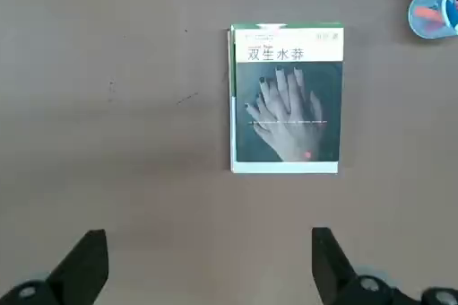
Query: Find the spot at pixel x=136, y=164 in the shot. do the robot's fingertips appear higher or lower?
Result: Lower.
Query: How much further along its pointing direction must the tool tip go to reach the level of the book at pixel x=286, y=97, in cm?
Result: About 39.7 centimeters.
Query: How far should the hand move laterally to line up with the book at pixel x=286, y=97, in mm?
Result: 93 millimeters to the right.
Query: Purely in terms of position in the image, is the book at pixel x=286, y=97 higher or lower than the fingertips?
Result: Higher.
